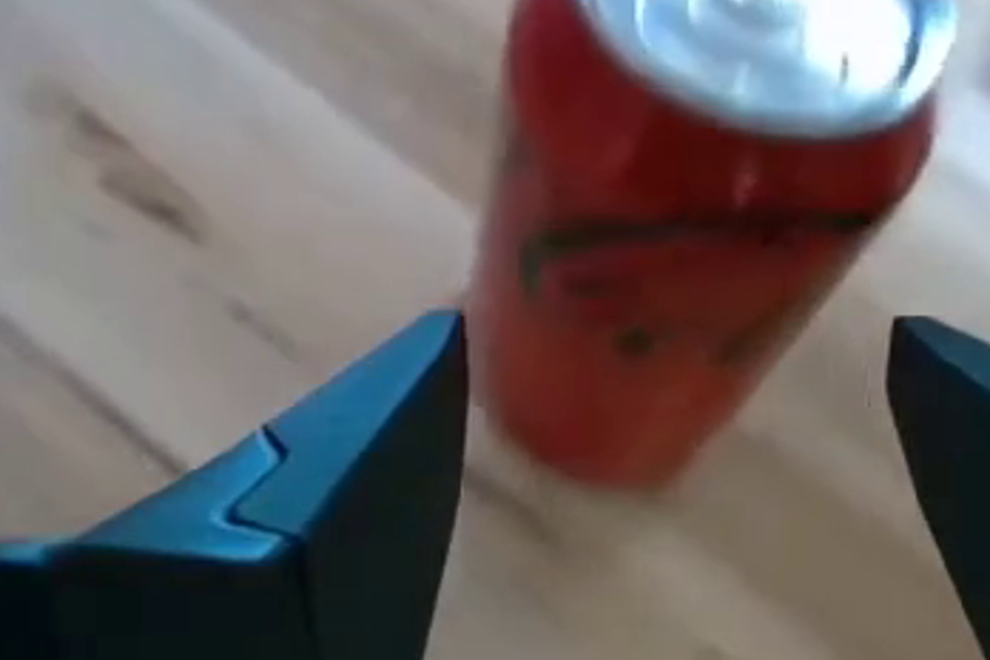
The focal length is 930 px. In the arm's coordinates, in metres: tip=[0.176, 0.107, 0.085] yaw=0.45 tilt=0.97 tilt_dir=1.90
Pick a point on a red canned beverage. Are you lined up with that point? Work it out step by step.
Red canned beverage: at (726, 49)
Spot straight below the gripper: (583, 557)
Error right in the image ≈ 0.000 m
Error up in the image ≈ 0.033 m
Image right, in the arm's axes = (cos(yaw), sin(yaw)) = (cos(0.45), sin(0.45)) = (0.900, 0.435)
Image up, in the arm's axes = (-sin(yaw), cos(yaw)) = (-0.435, 0.900)
Move = error right * image right + error up * image up = 0.000 * (0.900, 0.435) + 0.033 * (-0.435, 0.900) = (-0.014, 0.030) m
New position = tip + move = (0.176, 0.107) + (-0.014, 0.030) = (0.162, 0.137) m
Length of the move = sqrt((-0.014)^2 + 0.030^2) = 0.033 m
Lined up (within 0.02 m)? 0.033 >= 0.02, so no
